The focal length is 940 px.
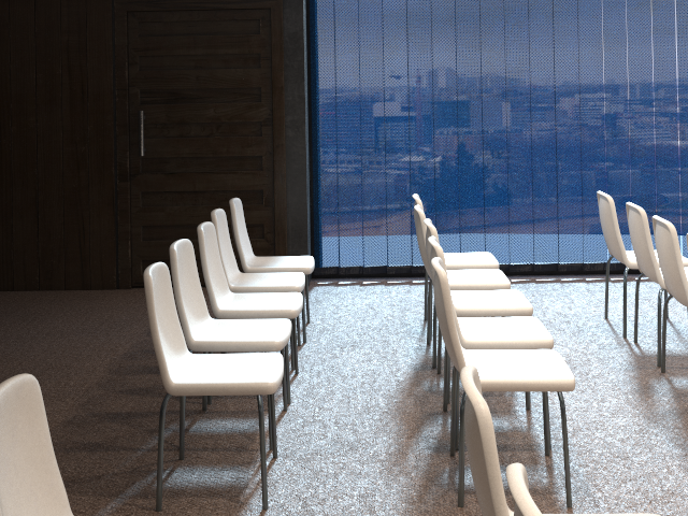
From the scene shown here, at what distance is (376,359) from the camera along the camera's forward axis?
19.2ft

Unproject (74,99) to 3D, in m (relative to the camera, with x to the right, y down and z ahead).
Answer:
(-2.23, -1.30, 7.70)

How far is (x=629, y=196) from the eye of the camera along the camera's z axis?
26.2ft

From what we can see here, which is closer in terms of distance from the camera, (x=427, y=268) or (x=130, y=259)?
(x=427, y=268)

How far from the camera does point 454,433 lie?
4343 millimetres

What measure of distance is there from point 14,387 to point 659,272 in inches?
159

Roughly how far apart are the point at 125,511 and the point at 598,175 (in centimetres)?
528

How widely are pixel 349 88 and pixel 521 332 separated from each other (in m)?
3.81

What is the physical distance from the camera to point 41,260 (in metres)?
7.94

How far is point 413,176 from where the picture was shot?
796cm

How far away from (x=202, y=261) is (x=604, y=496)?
226 centimetres

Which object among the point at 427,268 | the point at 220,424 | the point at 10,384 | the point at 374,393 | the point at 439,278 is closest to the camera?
the point at 10,384

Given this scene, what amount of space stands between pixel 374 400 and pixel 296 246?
9.66ft

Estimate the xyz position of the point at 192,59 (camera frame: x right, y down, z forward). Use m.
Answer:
(-1.26, -1.63, 7.67)

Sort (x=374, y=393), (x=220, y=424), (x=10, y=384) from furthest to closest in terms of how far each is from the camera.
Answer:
(x=374, y=393) → (x=220, y=424) → (x=10, y=384)

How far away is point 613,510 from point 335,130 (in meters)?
4.72

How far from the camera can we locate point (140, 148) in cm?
770

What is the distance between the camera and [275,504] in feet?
12.9

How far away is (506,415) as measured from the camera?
4850 mm

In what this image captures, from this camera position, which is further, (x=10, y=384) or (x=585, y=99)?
(x=585, y=99)

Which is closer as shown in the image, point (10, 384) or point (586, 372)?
point (10, 384)

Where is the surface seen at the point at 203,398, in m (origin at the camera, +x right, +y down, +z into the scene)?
(-0.71, 0.69, 4.99)

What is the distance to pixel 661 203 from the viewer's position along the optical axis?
26.0 ft
